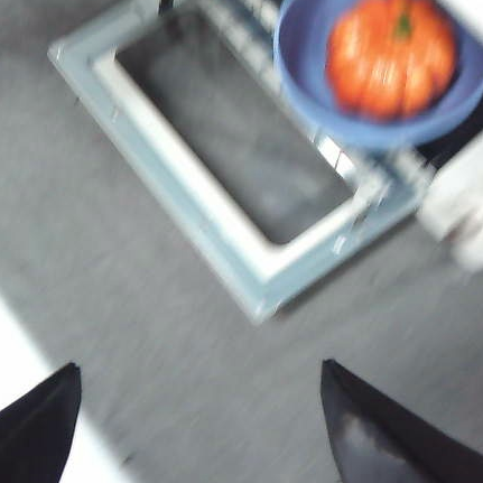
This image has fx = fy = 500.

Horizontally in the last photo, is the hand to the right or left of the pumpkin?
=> left
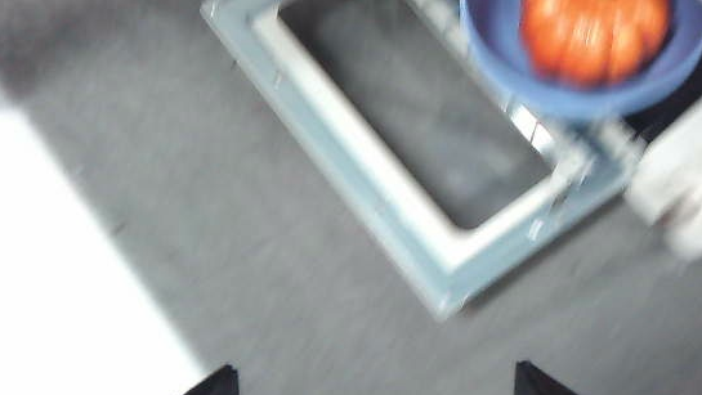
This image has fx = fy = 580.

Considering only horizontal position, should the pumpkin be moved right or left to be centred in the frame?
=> left
